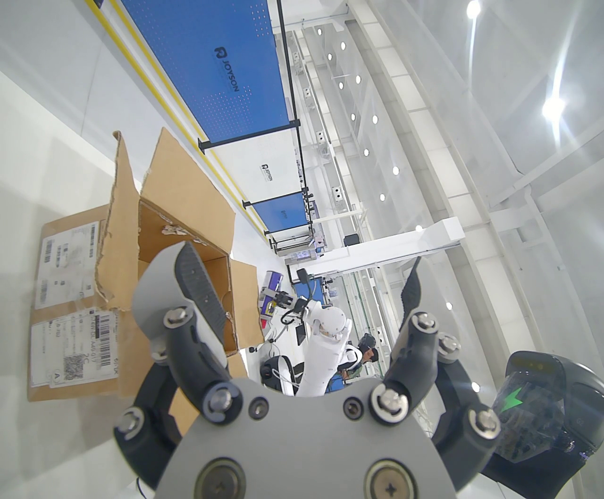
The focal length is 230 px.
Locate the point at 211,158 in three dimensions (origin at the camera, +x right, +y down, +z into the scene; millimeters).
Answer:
(-1149, -1072, 2612)

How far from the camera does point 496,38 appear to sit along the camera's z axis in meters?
4.234

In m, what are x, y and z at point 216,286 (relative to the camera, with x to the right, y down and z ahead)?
(-0.227, 0.092, 0.550)

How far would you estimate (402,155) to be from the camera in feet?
22.143

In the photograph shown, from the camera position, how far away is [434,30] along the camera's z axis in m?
5.367

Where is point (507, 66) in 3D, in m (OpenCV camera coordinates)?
(4.222, -3.885, 4.300)

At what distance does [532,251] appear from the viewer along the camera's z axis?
5.272 metres

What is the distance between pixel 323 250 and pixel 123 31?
577.1 centimetres

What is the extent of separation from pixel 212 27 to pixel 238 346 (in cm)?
215.2

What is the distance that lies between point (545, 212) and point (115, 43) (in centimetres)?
759.8

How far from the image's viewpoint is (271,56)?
1780mm

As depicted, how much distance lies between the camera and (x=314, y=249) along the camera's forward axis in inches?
247.85

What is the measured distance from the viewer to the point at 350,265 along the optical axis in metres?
6.222

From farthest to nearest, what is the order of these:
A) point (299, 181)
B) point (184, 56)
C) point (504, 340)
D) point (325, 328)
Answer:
point (504, 340)
point (299, 181)
point (184, 56)
point (325, 328)

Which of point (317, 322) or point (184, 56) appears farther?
point (184, 56)

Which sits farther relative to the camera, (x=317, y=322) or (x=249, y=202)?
(x=249, y=202)

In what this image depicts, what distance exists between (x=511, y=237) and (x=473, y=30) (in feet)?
16.630

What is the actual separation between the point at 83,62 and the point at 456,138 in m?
7.480

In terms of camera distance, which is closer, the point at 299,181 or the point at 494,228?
the point at 299,181

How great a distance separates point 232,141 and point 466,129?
6.187 meters

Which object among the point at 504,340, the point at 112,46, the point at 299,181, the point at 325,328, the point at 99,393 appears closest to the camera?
the point at 99,393

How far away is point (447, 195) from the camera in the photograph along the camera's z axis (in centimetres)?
590.3

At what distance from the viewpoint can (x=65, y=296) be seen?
0.854 ft
